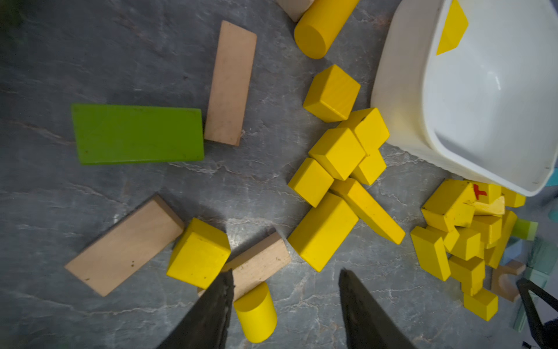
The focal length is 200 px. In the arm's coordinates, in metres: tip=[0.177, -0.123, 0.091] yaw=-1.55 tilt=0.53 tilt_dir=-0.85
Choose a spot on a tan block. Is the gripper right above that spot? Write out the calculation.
Tan block: pixel (259, 259)
Going straight down, the gripper lands at: (243, 222)
Gap right in the image ≈ 0.009 m
Gap up in the image ≈ -0.027 m
Image right, in the arm's axes = (cos(yaw), sin(yaw)) = (cos(-1.55), sin(-1.55)) = (0.021, -1.000)
Image up, in the arm's axes = (-sin(yaw), cos(yaw)) = (1.000, 0.021)
Move = gap right × image right + gap up × image up = 0.009 × (0.021, -1.000) + (-0.027) × (1.000, 0.021) = (-0.027, -0.010) m
Goal = tip + move = (0.177, -0.123) + (-0.027, -0.010) = (0.150, -0.133) m
Distance to move = √((-0.027)² + (-0.010)²) = 0.029 m
Lined up (within 0.02 m)? 0.029 ≥ 0.02, so no
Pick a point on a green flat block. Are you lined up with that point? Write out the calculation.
Green flat block: pixel (137, 134)
Going straight down, the gripper lands at: (243, 222)
Gap right in the image ≈ -0.064 m
Gap up in the image ≈ 0.067 m
Image right, in the arm's axes = (cos(yaw), sin(yaw)) = (cos(-1.55), sin(-1.55)) = (0.021, -1.000)
Image up, in the arm's axes = (-sin(yaw), cos(yaw)) = (1.000, 0.021)
Move = gap right × image right + gap up × image up = -0.064 × (0.021, -1.000) + 0.067 × (1.000, 0.021) = (0.066, 0.065) m
Goal = tip + move = (0.177, -0.123) + (0.066, 0.065) = (0.243, -0.058) m
Distance to move = √(0.066² + 0.065²) = 0.093 m
Lined up (within 0.02 m)? 0.093 ≥ 0.02, so no
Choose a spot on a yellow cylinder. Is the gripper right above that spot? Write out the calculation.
Yellow cylinder: pixel (256, 314)
Going straight down, the gripper lands at: (243, 222)
Gap right in the image ≈ 0.002 m
Gap up in the image ≈ -0.060 m
Image right, in the arm's axes = (cos(yaw), sin(yaw)) = (cos(-1.55), sin(-1.55)) = (0.021, -1.000)
Image up, in the arm's axes = (-sin(yaw), cos(yaw)) = (1.000, 0.021)
Move = gap right × image right + gap up × image up = 0.002 × (0.021, -1.000) + (-0.060) × (1.000, 0.021) = (-0.060, -0.003) m
Goal = tip + move = (0.177, -0.123) + (-0.060, -0.003) = (0.117, -0.126) m
Distance to move = √((-0.060)² + (-0.003)²) = 0.060 m
Lined up (within 0.02 m)? 0.060 ≥ 0.02, so no
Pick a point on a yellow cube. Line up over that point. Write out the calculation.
Yellow cube: pixel (198, 253)
Going straight down, the gripper lands at: (243, 222)
Gap right in the image ≈ -0.037 m
Gap up in the image ≈ -0.004 m
Image right, in the arm's axes = (cos(yaw), sin(yaw)) = (cos(-1.55), sin(-1.55)) = (0.021, -1.000)
Image up, in the arm's axes = (-sin(yaw), cos(yaw)) = (1.000, 0.021)
Move = gap right × image right + gap up × image up = -0.037 × (0.021, -1.000) + (-0.004) × (1.000, 0.021) = (-0.005, 0.037) m
Goal = tip + move = (0.177, -0.123) + (-0.005, 0.037) = (0.172, -0.086) m
Distance to move = √((-0.005)² + 0.037²) = 0.037 m
Lined up to begin with (within 0.02 m)? 0.037 ≥ 0.02, so no
